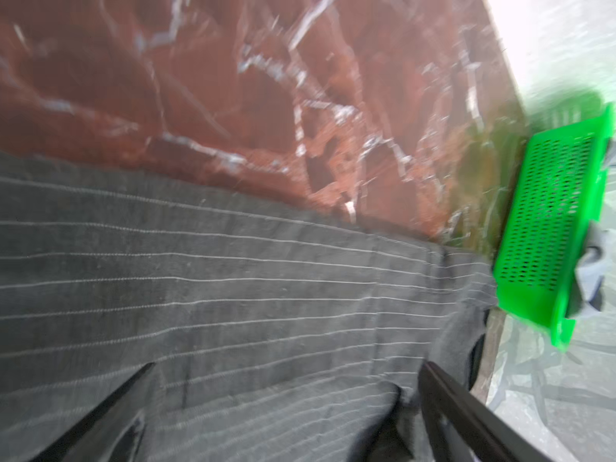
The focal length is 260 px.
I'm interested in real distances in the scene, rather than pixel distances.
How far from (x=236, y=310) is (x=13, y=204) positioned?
0.309ft

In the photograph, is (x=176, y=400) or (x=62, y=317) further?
(x=176, y=400)

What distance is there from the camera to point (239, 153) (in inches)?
5.51

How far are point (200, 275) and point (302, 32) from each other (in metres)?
0.145

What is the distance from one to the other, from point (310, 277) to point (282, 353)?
47 mm

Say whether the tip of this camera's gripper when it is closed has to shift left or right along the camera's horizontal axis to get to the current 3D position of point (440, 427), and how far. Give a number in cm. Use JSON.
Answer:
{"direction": "right", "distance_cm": 4.9}

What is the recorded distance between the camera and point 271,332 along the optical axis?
154 millimetres

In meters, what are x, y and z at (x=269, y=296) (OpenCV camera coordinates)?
(-0.023, 0.036, 0.150)

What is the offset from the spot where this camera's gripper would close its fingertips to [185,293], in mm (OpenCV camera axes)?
(-49, -23, 22)

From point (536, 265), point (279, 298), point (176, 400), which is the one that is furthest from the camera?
point (536, 265)

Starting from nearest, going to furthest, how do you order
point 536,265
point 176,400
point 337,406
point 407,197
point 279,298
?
point 176,400 < point 279,298 < point 337,406 < point 407,197 < point 536,265

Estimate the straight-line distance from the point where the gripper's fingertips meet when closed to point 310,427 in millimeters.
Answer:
135

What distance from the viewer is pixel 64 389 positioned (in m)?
0.088

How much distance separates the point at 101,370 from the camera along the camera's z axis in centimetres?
9.5

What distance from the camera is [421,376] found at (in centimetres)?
9.5

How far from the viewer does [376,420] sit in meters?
0.250

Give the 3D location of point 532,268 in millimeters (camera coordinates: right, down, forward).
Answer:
(349, 54, 432)

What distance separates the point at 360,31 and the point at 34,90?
0.191 m

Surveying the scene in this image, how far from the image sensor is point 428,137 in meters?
0.275

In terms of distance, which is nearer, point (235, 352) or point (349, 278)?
point (235, 352)

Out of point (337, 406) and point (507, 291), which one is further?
point (507, 291)

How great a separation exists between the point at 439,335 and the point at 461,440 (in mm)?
215

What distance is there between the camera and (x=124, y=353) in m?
0.100

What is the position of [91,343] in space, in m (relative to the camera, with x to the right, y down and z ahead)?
(-0.082, 0.040, 0.092)

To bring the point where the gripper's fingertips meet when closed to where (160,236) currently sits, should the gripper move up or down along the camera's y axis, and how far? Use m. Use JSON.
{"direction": "up", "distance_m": 0.049}

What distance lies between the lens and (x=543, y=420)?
1.895 feet
